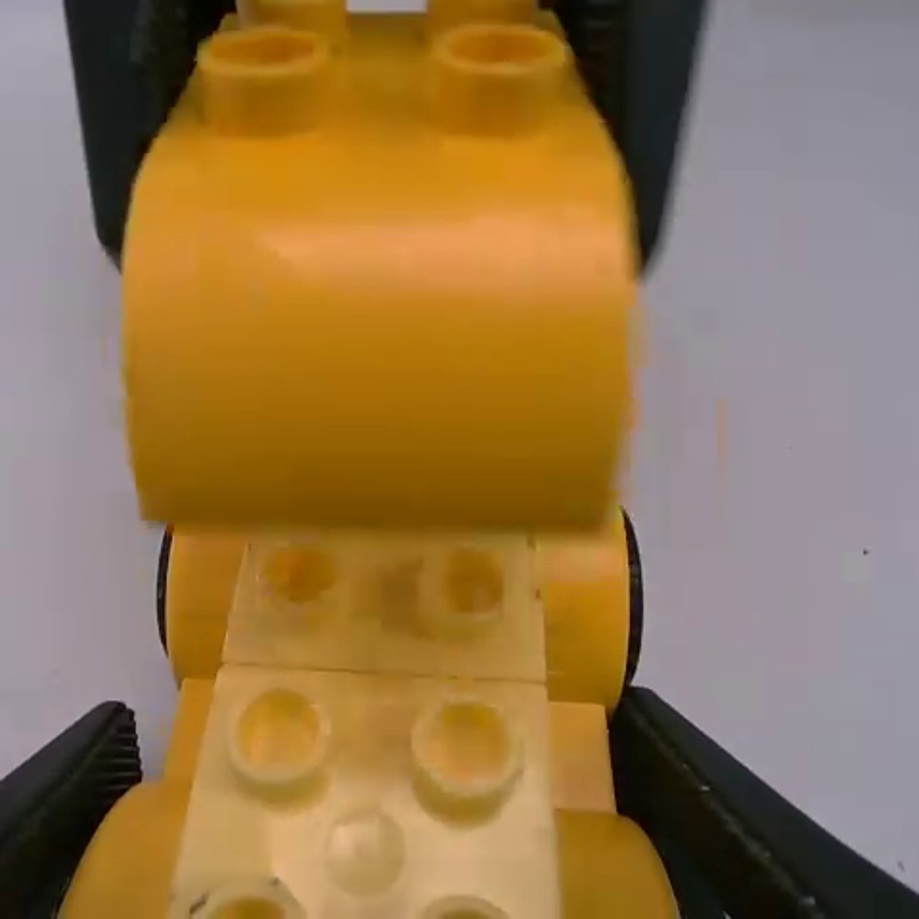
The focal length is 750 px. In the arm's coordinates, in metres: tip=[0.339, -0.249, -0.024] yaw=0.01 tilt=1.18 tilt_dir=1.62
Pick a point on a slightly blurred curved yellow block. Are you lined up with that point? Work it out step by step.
Slightly blurred curved yellow block: at (380, 366)
Spot straight below the gripper: (370, 738)
Offset right in the image ≈ 0.008 m
Offset up in the image ≈ -0.001 m
Image right, in the arm's axes = (cos(yaw), sin(yaw)) = (cos(0.01), sin(0.01)) = (1.000, 0.010)
Image up, in the arm's axes = (-sin(yaw), cos(yaw)) = (-0.010, 1.000)
Move = offset right * image right + offset up * image up = 0.008 * (1.000, 0.010) + (-0.001) * (-0.010, 1.000) = (0.008, -0.001) m
Goal = tip + move = (0.339, -0.249) + (0.008, -0.001) = (0.347, -0.250) m
Distance to move = sqrt(0.008^2 + (-0.001)^2) = 0.008 m
Lined up (within 0.02 m)? 0.008 < 0.02, so yes
